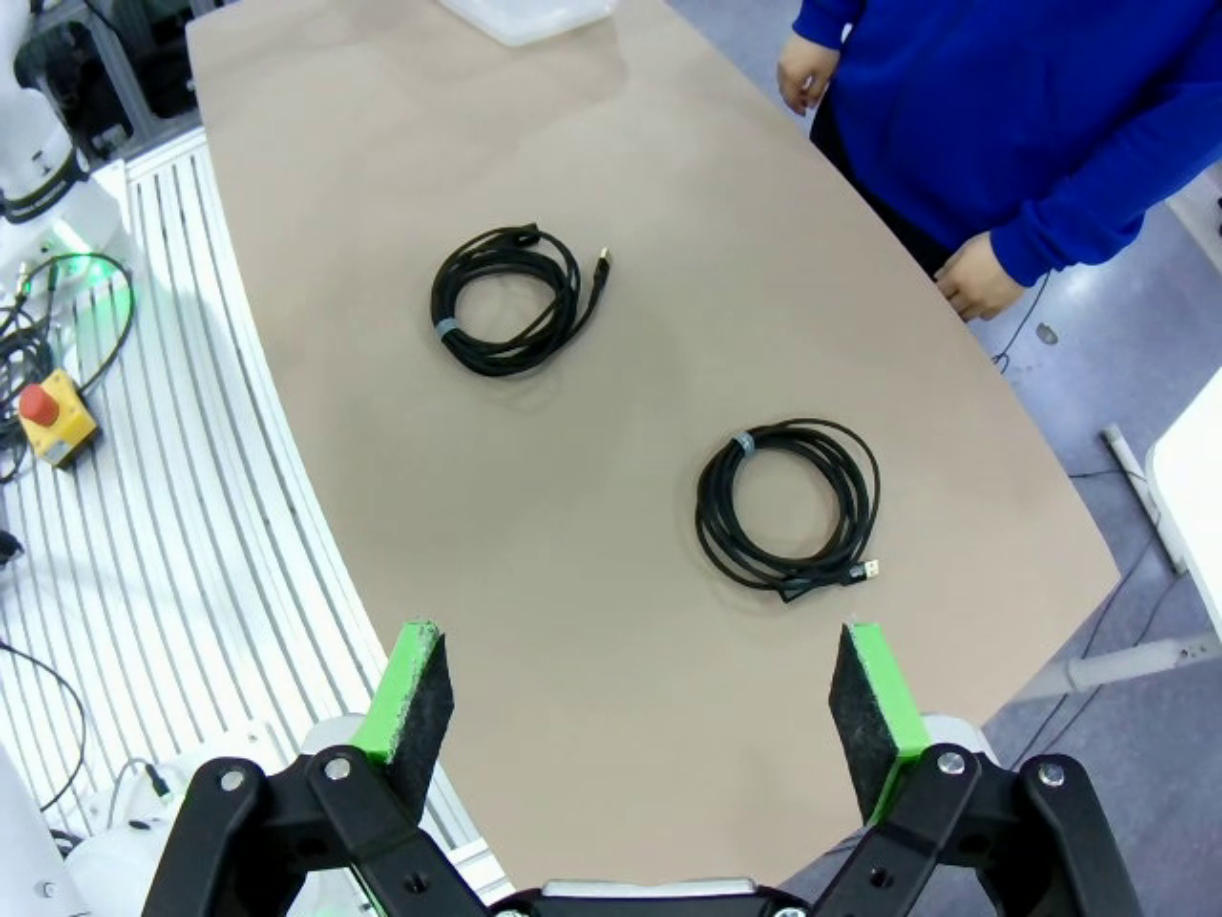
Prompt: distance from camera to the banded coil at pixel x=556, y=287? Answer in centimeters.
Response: 56.2 cm

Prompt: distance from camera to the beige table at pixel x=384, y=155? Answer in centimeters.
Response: 61.4 cm

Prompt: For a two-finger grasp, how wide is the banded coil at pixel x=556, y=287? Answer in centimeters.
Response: 13.1 cm

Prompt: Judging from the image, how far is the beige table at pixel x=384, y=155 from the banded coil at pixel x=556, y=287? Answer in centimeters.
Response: 24.9 cm

